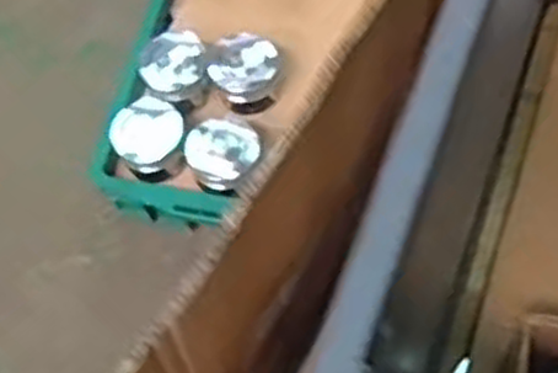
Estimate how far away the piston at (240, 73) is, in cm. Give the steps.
Edge pixels: (245, 33), (245, 112)
Actual size ≈ 9.7 cm
Size in pixels = 112 - 33 = 79 px
Focal length ≈ 890 px
Distance from the camera = focal length · actual size / size in pixels = 890 · 9.7 / 79 = 109.3 cm
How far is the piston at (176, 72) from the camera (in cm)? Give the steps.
Edge pixels: (173, 30), (173, 104)
Actual size ≈ 9.1 cm
Size in pixels = 104 - 30 = 74 px
Distance from the camera = focal length · actual size / size in pixels = 890 · 9.1 / 74 = 109.4 cm
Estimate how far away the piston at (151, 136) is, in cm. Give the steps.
Edge pixels: (146, 94), (146, 178)
Actual size ≈ 10.0 cm
Size in pixels = 178 - 94 = 84 px
Distance from the camera = focal length · actual size / size in pixels = 890 · 10.0 / 84 = 106.0 cm
